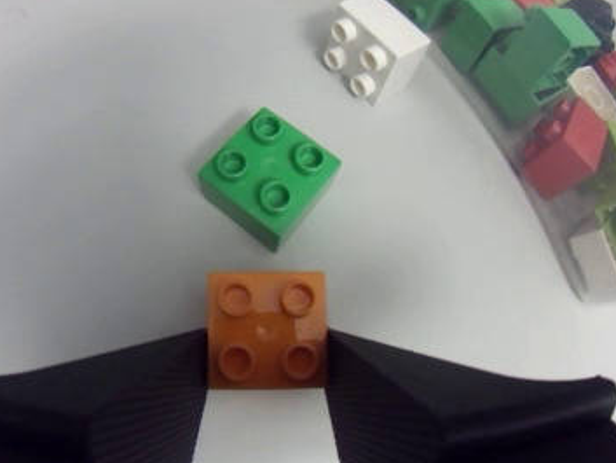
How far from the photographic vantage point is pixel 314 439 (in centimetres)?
11.2

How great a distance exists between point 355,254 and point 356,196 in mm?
21

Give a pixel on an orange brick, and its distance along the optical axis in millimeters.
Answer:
[266, 331], 93 millimeters

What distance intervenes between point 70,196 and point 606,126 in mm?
184

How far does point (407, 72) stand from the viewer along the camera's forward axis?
0.14 m

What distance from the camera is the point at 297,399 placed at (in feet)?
0.38

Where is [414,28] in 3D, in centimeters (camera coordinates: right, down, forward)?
(4.0, -7.3, 12.8)

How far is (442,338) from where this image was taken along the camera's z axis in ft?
0.42

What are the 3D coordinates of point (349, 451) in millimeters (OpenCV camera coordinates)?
(10, 46, 74)

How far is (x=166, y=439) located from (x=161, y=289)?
0.205 feet

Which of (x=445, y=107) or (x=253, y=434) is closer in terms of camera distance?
(x=253, y=434)

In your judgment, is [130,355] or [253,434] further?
[253,434]

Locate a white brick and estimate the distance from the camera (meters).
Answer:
[374, 44], 0.127 meters

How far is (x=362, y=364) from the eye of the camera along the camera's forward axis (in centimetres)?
7.0

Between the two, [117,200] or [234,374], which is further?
[117,200]

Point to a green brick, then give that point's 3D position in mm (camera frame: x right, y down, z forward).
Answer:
(273,175), at (-10, -16, 116)

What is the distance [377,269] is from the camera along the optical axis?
132 mm

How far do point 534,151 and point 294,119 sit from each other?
96 mm

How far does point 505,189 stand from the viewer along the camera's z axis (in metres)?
0.15

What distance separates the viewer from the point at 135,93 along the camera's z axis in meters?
0.14
